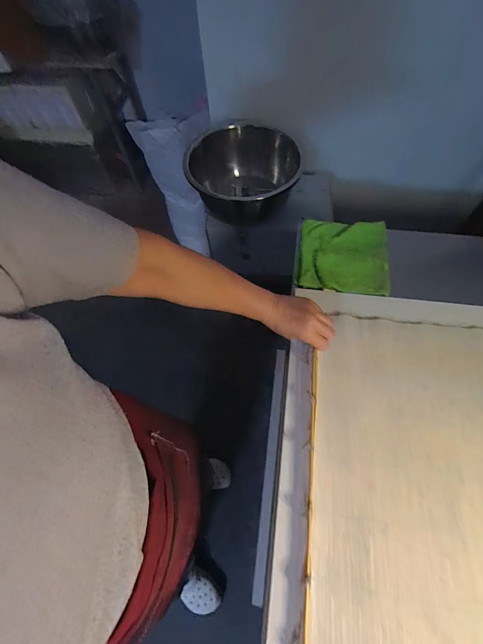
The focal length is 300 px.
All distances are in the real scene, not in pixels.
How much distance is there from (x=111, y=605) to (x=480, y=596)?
0.472 m

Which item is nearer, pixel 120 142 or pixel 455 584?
pixel 455 584

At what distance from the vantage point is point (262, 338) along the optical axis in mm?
1314

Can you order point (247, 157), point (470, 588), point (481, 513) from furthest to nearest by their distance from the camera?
1. point (247, 157)
2. point (481, 513)
3. point (470, 588)

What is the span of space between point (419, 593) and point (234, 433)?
91.9 centimetres

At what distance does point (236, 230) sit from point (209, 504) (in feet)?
3.474

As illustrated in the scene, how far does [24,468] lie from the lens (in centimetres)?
16.7

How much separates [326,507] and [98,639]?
12.89 inches

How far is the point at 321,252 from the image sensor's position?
68.7 centimetres

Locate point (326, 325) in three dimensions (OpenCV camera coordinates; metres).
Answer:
(0.146, 0.006, 0.525)

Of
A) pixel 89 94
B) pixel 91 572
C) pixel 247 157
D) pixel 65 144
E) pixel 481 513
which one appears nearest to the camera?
pixel 91 572

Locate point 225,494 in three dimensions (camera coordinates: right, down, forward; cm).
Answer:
(-6.3, 69.5, 122.0)

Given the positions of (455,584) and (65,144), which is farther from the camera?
(65,144)

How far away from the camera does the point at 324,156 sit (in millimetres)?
1309

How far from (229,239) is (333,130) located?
0.583 meters

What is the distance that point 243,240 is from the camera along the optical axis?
1.148 m

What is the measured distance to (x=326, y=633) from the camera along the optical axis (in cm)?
39.6

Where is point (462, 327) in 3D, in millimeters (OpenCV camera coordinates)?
(429, 11, 590)

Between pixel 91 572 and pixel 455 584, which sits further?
pixel 455 584

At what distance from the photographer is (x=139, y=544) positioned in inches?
10.77

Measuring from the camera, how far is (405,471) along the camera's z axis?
48.3 cm

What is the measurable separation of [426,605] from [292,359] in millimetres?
379

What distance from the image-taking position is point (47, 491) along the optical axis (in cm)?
17.4
